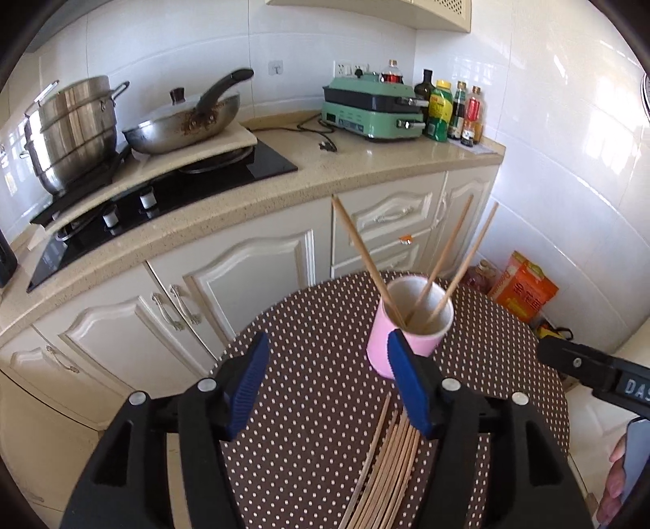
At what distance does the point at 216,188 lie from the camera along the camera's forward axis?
462 mm

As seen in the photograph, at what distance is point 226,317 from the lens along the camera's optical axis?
0.59 m

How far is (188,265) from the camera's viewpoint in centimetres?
43.9

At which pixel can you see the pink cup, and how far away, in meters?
[415, 322], 0.274 meters

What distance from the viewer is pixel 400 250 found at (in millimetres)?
799

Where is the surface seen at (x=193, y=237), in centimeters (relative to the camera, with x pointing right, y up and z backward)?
(-23.9, 6.2, -40.1)

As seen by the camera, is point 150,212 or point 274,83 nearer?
point 150,212

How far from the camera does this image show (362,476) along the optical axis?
0.21 metres

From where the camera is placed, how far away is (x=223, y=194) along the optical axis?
0.45 m

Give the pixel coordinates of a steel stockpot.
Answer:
(73, 130)

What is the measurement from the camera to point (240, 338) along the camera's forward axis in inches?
13.15

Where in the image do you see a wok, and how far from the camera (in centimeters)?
[183, 122], 37.7 centimeters

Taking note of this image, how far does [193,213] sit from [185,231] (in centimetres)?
4.5

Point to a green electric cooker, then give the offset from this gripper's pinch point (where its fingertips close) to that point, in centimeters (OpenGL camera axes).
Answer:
[370,110], offset (12.4, 49.7, -47.0)

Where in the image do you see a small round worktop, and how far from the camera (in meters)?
(325, 326), 0.351 meters

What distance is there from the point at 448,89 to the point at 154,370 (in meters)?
1.32

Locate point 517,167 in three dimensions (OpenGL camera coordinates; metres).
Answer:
(0.766, 0.420, -0.720)

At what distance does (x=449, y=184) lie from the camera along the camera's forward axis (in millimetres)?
699

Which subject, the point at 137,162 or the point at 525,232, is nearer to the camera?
the point at 137,162

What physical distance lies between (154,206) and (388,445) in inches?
22.98

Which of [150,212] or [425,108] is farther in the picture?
[425,108]

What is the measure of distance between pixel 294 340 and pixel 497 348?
0.32 meters
